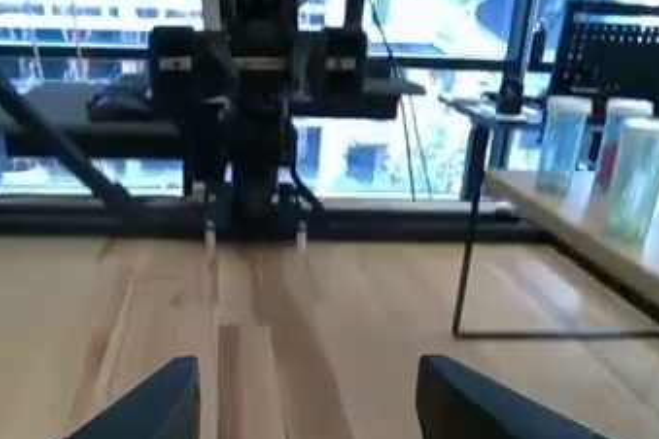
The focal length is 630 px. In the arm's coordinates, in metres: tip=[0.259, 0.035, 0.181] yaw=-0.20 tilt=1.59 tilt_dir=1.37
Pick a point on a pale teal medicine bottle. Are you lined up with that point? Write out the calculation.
Pale teal medicine bottle: pixel (650, 136)
Spot straight below the gripper: below the image
Offset right in the image: about 0.188 m
Offset up in the image: about 0.230 m
Image right, in the arm's axes = (cos(yaw), sin(yaw)) = (cos(-0.20), sin(-0.20)) = (0.980, -0.199)
Image up, in the arm's axes = (-sin(yaw), cos(yaw)) = (0.199, 0.980)
Move = offset right * image right + offset up * image up = 0.188 * (0.980, -0.199) + 0.230 * (0.199, 0.980) = (0.230, 0.188) m
New position = tip + move = (0.259, 0.035) + (0.230, 0.188) = (0.489, 0.223) m
Distance to move = sqrt(0.230^2 + 0.188^2) = 0.297 m
Lined up (within 0.02 m)? 0.297 >= 0.02, so no
